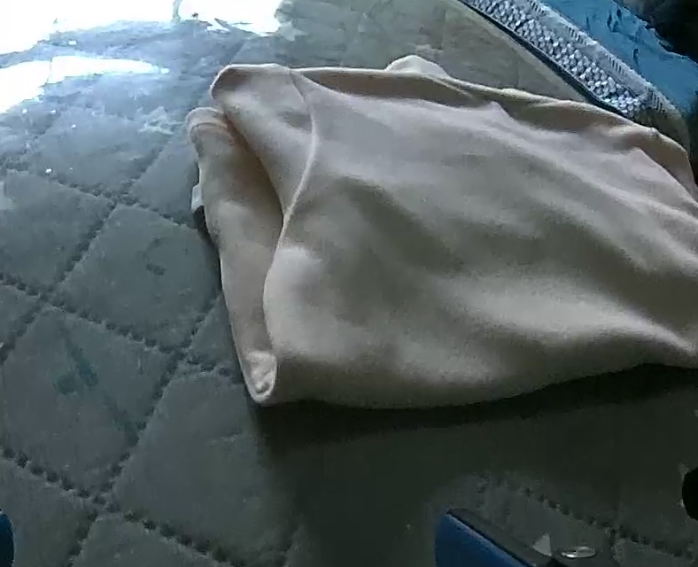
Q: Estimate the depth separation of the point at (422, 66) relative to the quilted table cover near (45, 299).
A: Measured from the camera, the point at (422, 66) sits behind the quilted table cover near (45, 299) by 12.8 centimetres.
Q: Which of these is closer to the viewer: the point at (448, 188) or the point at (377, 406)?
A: Of the point at (448, 188) and the point at (377, 406), the one in front from the camera's view is the point at (377, 406).
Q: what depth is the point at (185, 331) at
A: From where the picture was taken, the point at (185, 331) is about 21.5 centimetres away.
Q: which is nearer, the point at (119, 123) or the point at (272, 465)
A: Out of the point at (119, 123) and the point at (272, 465), closest to the camera is the point at (272, 465).
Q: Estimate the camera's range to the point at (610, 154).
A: Along the camera's viewing axis, the point at (610, 154) is 33.8 centimetres out.
